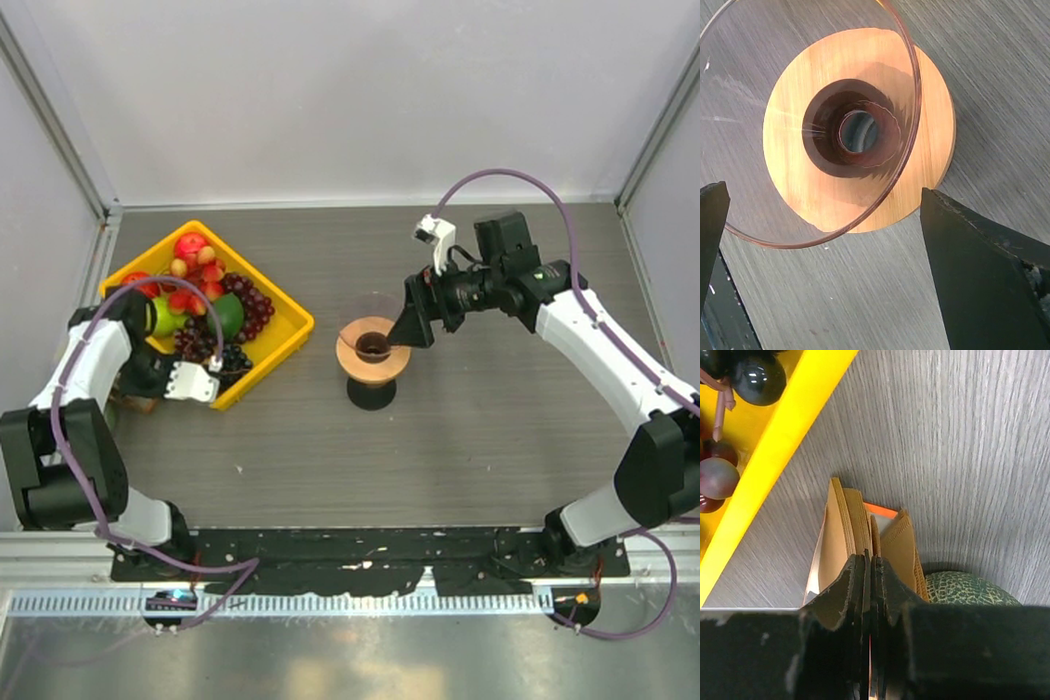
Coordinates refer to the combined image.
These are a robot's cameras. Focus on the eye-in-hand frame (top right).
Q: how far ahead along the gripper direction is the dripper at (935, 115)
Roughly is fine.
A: 6 cm
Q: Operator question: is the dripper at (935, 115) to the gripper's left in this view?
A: No
